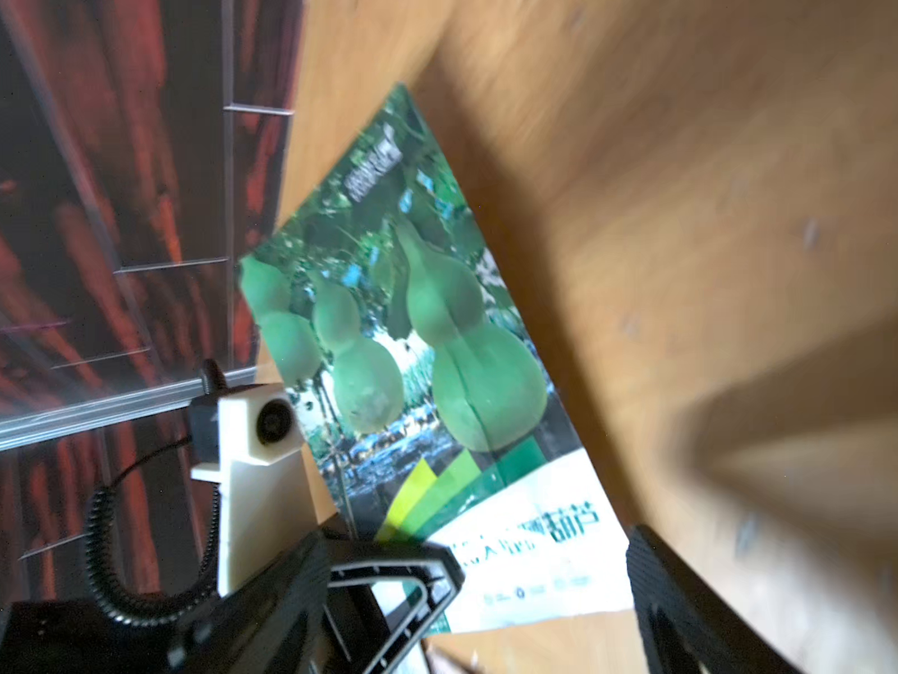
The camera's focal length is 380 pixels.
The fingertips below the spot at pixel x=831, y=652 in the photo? Nope.
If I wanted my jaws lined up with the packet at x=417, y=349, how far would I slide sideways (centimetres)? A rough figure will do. That's 2 centimetres left.
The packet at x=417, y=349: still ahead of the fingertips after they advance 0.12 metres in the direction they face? nope
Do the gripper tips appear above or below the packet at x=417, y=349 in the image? The gripper tips appear below the packet at x=417, y=349 in the image.
